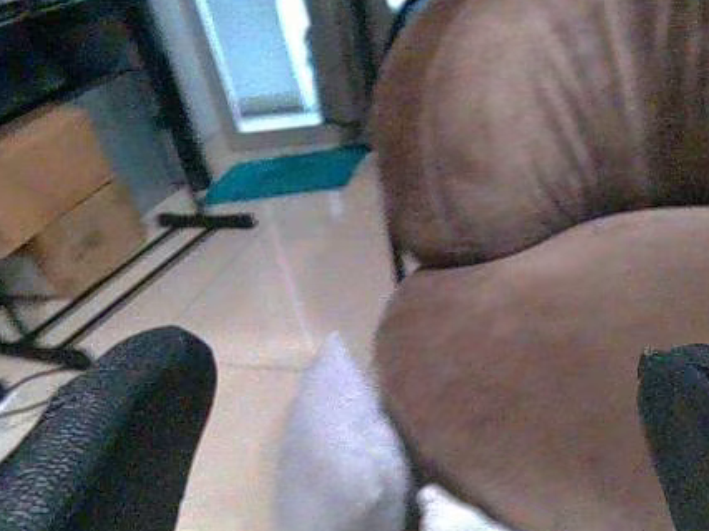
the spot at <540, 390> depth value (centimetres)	55.0
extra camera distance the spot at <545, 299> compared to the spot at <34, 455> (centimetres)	58.5
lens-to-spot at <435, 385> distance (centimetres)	61.2
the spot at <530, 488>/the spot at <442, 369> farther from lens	spot at <442, 369>
